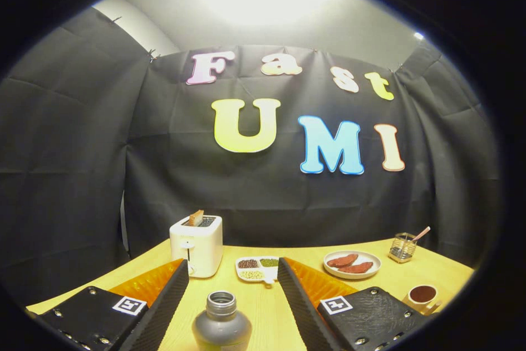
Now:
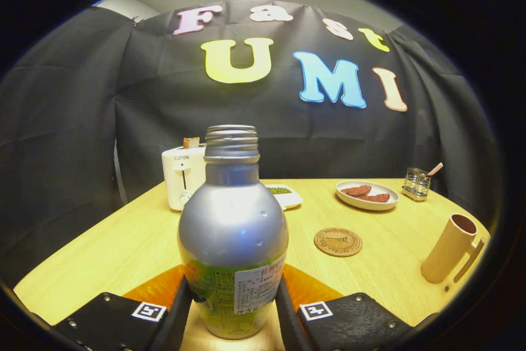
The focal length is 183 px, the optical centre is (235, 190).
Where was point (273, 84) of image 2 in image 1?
[276, 154]
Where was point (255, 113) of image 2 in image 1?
[257, 185]
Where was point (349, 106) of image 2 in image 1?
[347, 173]
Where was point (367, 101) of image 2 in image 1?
[364, 165]
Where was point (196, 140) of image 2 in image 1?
[200, 214]
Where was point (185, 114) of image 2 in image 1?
[192, 179]
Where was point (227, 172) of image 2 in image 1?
[223, 313]
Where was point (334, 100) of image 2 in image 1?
[332, 169]
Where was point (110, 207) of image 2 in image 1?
[113, 254]
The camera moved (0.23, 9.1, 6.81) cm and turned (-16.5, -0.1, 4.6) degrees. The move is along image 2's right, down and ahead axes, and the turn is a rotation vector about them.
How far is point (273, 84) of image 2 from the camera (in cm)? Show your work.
In image 1: (276, 154)
Lens distortion: too large to triangulate
Estimated depth ≈ 60.8 cm
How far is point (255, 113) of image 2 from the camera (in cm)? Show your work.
In image 1: (257, 185)
Lens distortion: too large to triangulate
Estimated depth ≈ 65.3 cm
